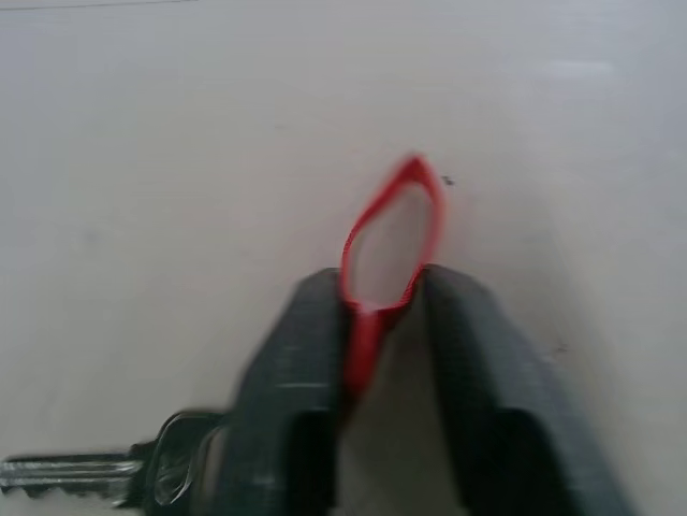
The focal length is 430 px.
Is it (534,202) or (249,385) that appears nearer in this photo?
(249,385)

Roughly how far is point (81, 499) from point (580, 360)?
0.11m

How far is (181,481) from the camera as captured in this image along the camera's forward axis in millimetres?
84

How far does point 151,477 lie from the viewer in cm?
8.6

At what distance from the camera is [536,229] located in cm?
11.0

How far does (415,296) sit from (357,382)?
27 mm

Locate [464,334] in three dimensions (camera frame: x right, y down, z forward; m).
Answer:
(0.020, 0.012, 0.070)

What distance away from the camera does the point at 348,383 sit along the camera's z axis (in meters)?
0.08

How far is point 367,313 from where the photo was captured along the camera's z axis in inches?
3.39

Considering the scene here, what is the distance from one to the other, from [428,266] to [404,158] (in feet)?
0.14

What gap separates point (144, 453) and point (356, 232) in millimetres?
70

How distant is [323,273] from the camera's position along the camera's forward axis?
8.9 cm

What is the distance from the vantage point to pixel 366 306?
0.09m

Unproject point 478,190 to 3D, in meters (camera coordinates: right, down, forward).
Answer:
(0.037, -0.019, 0.116)

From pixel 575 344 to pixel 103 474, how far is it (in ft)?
0.35

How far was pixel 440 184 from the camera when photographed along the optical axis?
117mm

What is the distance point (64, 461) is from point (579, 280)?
0.407ft

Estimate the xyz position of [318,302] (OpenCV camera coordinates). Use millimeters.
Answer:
(-5, 8, 78)

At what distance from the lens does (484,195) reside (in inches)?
4.53
